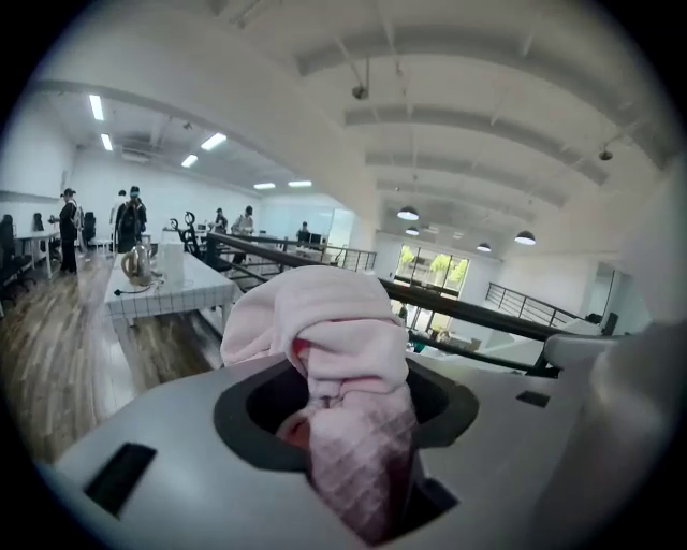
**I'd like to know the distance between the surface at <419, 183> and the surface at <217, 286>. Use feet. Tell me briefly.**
Around 19.1 feet, point to point.

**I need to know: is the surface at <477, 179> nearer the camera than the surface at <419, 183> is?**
yes

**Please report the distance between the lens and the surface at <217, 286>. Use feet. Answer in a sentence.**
That's 2.9 feet.

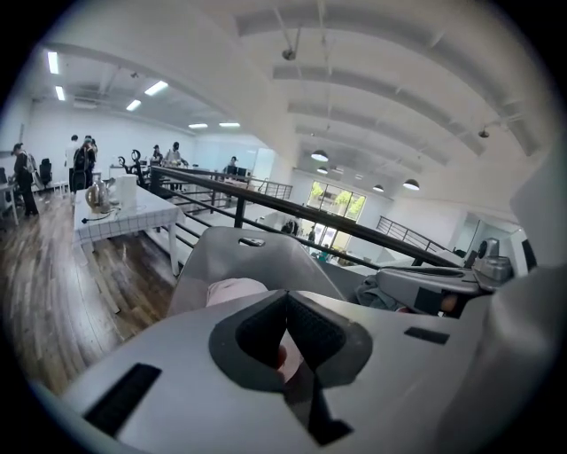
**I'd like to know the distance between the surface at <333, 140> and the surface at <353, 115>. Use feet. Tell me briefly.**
Around 5.4 feet, point to point.

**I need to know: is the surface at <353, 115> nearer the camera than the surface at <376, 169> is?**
yes

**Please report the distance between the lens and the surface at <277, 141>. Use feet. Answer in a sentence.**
That's 13.9 feet.

